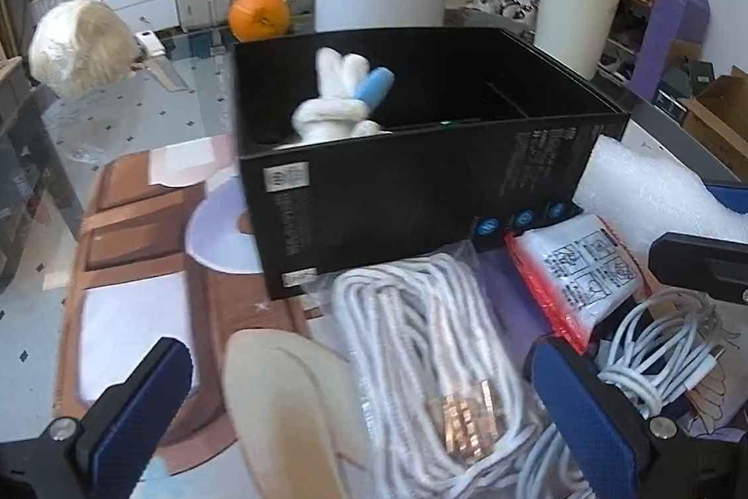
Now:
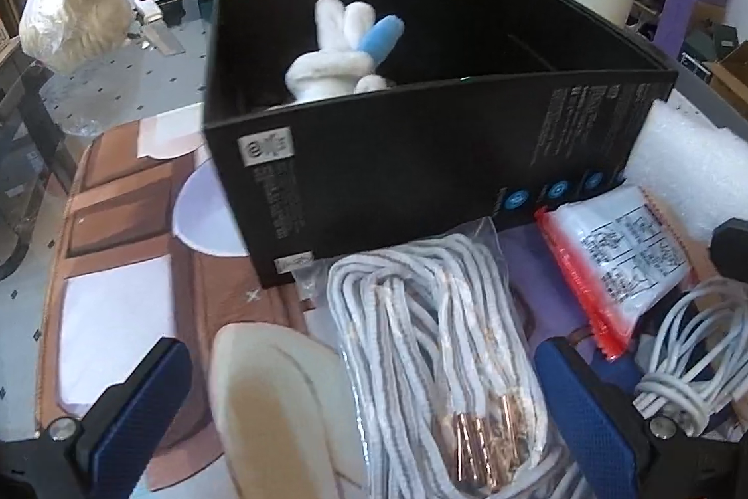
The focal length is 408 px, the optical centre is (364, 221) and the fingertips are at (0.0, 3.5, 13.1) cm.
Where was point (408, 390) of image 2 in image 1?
[404, 376]
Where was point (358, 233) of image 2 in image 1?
[355, 252]
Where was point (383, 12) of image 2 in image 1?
[376, 64]
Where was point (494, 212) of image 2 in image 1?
[470, 236]
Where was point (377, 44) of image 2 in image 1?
[371, 93]
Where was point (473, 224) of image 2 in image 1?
[455, 246]
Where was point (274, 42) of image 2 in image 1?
[278, 86]
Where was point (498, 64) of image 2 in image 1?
[476, 109]
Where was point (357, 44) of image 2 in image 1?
[354, 93]
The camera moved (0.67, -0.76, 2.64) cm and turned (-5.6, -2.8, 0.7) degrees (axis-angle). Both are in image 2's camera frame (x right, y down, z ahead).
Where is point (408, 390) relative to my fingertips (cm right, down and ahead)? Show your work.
Same point in image 1: (404, 376)
Lens distortion: small
With the camera's turn undone = (404, 376) rotated by (5.6, 2.8, -0.7) degrees = (424, 332)
Parallax in y = 332 - 390 = -58 px
Pixels from centre = 332 - 221 = 111 px
Depth = (focal length * move down - pixels from centre * move ahead) / parallax = (408 * (-0.76) - 111 * 2.64) / (-58) = (-310.08 - 293.04) / (-58) = -603.12 / (-58) = 10.4 cm
Right of the camera: about 1.2 cm
Down from the camera: about 4.6 cm
Offset = (right, down, depth) - fingertips = (1.2, 4.6, 10.4) - (0.0, 3.5, 13.1) = (1.2, 1.1, -2.7) cm
Would the fingertips close on that exact spot? maybe
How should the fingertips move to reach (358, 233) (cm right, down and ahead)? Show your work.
Same point in image 1: (355, 252)
Lens distortion: small
With the camera's turn undone = (355, 252) rotated by (5.6, 2.8, -0.7) degrees = (375, 212)
Parallax in y = 212 - 233 = -21 px
Pixels from centre = 212 - 221 = -9 px
Depth = (focal length * move down - pixels from centre * move ahead) / parallax = (408 * (-0.76) - (-9) * 2.64) / (-21) = (-310.08 - (-23.76)) / (-21) = -286.32 / (-21) = 13.6 cm
Right of the camera = (x - centre x) * depth / focal length = (358 - 364) * 13.6 / 408 = -0.2 cm
Down from the camera = (y - centre y) * depth / focal length = (233 - 221) * 13.6 / 408 = 0.4 cm
Offset = (right, down, depth) - fingertips = (-0.2, 0.4, 13.6) - (0.0, 3.5, 13.1) = (-0.2, -3.1, 0.5) cm
Would the fingertips close on that exact spot? no
